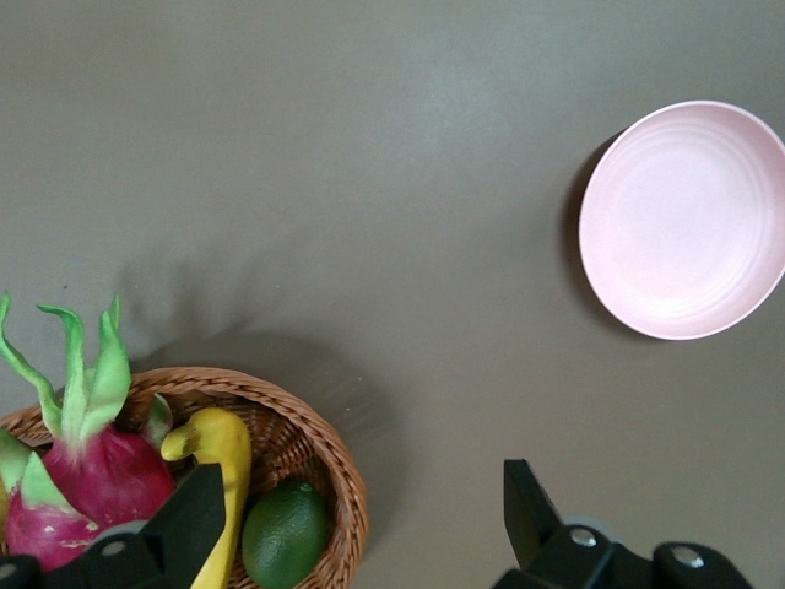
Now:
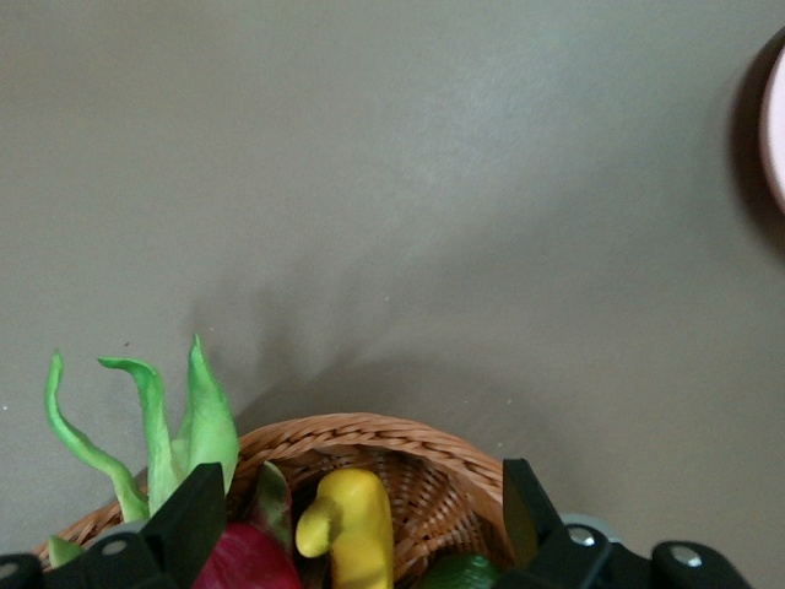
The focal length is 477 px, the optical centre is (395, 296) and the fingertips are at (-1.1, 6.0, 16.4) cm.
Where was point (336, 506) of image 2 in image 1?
[196, 431]
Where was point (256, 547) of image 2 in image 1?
[140, 452]
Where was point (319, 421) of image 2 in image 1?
[200, 371]
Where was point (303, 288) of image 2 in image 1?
[213, 267]
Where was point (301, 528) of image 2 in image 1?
[165, 441]
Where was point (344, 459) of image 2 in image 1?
[225, 401]
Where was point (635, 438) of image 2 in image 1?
[452, 421]
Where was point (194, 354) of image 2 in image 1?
[104, 315]
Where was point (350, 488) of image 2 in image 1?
[211, 421]
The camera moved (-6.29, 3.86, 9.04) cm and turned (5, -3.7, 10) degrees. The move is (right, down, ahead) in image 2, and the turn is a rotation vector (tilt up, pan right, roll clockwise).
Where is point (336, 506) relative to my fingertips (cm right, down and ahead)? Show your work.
Match in image 1: (196, 431)
Lens distortion: small
Corrected for the turn = (196, 431) rotated by (-5, 3.7, -10) degrees = (255, 504)
Disparity in x = 255 - 336 = -81 px
Pixels from centre = 255 - 395 = -140 px
Depth = (focal length * move right - pixels from centre * move ahead) / disparity = (477 * (-6.29) - (-140) * 9.04) / (-81) = (-3000.33 - (-1265.6)) / (-81) = -1734.73 / (-81) = 21.4 cm
Right of the camera = (x - centre x) * depth / focal length = (336 - 395) * 21.4 / 477 = -2.6 cm
Down from the camera = (y - centre y) * depth / focal length = (506 - 296) * 21.4 / 477 = 9.4 cm
Offset = (right, down, depth) - fingertips = (-2.6, 9.4, 21.4) - (-1.1, 6.0, 16.4) = (-1.5, 3.4, 5.0) cm
Between the fingers? no
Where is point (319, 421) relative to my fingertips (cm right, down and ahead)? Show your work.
Match in image 1: (200, 371)
Lens distortion: small
Corrected for the turn = (200, 371) rotated by (-5, 3.7, -10) degrees = (251, 442)
Disparity in x = 251 - 319 = -68 px
Pixels from centre = 251 - 395 = -144 px
Depth = (focal length * move right - pixels from centre * move ahead) / disparity = (477 * (-6.29) - (-144) * 9.04) / (-68) = (-3000.33 - (-1301.76)) / (-68) = -1698.57 / (-68) = 25.0 cm
Right of the camera = (x - centre x) * depth / focal length = (319 - 395) * 25.0 / 477 = -4.0 cm
Down from the camera = (y - centre y) * depth / focal length = (421 - 296) * 25.0 / 477 = 6.6 cm
Offset = (right, down, depth) - fingertips = (-4.0, 6.6, 25.0) - (-1.1, 6.0, 16.4) = (-2.9, 0.6, 8.6) cm
Between the fingers? no
